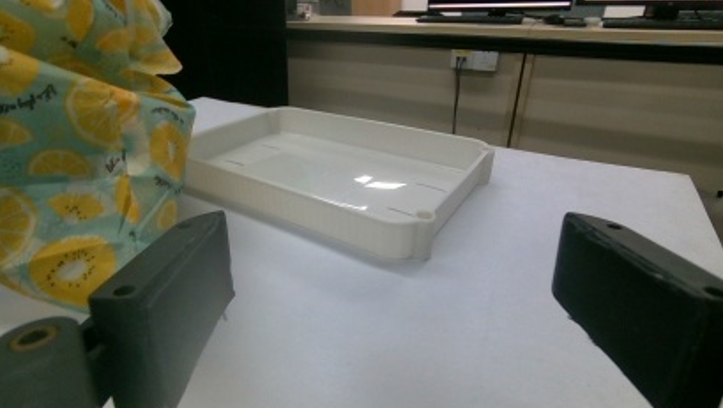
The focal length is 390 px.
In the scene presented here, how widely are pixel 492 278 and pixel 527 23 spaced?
1560 millimetres

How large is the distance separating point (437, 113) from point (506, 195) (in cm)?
128.4

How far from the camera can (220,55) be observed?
1575 millimetres

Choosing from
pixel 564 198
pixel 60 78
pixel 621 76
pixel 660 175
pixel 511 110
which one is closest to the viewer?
pixel 60 78

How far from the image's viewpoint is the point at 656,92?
127.4 centimetres

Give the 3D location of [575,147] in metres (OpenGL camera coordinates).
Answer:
(0.809, 0.215, -1.458)

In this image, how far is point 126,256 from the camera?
0.234 meters

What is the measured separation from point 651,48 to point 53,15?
121.4 cm

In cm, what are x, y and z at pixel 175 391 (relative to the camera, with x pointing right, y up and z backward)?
(-3.3, -3.3, -6.7)

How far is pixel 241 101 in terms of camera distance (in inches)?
64.59

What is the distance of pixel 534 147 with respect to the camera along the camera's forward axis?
152.5cm

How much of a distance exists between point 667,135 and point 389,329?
1.515 meters

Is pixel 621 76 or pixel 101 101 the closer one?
pixel 101 101

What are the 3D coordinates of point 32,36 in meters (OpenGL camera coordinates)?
(-0.210, 0.107, -0.241)

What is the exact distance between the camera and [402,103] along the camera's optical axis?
1680 millimetres

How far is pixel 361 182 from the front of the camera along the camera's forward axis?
41.6 cm

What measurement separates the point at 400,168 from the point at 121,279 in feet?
1.309

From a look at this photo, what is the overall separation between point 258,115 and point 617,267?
0.515m

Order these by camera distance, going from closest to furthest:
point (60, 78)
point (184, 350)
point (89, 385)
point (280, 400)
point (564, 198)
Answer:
point (89, 385) → point (184, 350) → point (280, 400) → point (60, 78) → point (564, 198)

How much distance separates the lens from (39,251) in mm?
220

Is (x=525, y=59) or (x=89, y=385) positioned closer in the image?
(x=89, y=385)

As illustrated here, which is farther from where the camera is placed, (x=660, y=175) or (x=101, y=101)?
(x=660, y=175)

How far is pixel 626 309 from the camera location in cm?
7.7
